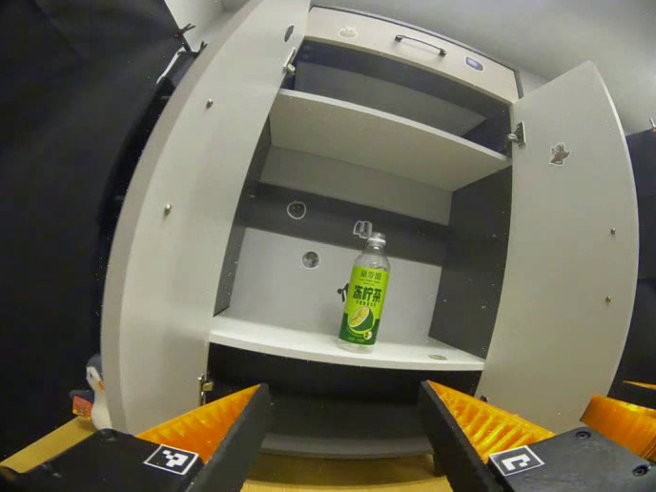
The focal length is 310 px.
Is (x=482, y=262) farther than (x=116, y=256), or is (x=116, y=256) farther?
(x=482, y=262)

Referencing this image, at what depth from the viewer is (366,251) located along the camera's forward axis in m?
0.475

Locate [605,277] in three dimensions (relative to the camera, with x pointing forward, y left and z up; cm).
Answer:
(25.2, -33.4, -4.2)

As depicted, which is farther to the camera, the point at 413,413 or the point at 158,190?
the point at 413,413

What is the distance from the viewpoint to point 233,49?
188 millimetres

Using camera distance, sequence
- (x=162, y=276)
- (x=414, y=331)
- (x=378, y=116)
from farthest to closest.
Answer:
(x=414, y=331) → (x=378, y=116) → (x=162, y=276)

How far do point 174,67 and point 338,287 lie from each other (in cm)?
110.6

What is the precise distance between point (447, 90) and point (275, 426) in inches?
32.24

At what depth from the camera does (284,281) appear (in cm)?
65.6

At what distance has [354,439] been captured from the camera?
0.438 metres

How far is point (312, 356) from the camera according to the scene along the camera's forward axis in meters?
0.390

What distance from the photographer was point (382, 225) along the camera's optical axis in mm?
689

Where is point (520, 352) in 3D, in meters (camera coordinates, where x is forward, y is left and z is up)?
(0.369, -0.289, -0.183)

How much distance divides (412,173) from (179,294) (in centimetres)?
59.7

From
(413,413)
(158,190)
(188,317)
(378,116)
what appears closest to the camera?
(158,190)

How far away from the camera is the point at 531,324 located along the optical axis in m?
0.364

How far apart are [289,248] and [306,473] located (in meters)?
0.545

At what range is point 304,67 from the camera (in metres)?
0.564

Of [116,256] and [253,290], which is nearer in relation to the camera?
[116,256]

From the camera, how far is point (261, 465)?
0.436 meters

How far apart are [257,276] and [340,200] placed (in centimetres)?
26.7

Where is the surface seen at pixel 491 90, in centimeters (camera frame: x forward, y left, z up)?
(49.4, -33.5, 37.7)

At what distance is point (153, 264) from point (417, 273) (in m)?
0.612
